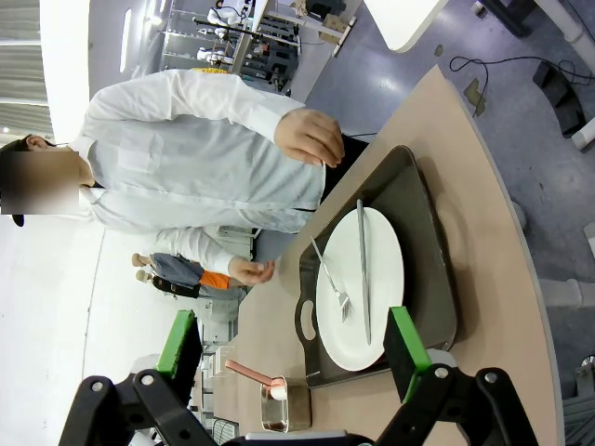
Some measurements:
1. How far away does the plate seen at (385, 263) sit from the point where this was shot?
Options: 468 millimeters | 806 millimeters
468 millimeters
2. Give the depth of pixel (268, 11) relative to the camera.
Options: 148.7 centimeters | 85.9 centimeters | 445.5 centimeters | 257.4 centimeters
257.4 centimeters
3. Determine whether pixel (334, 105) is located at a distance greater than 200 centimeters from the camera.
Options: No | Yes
Yes
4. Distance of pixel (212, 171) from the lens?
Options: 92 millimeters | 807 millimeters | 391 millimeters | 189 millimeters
807 millimeters
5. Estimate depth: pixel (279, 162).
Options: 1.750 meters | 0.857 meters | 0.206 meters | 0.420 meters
0.857 meters
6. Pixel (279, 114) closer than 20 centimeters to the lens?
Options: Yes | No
No
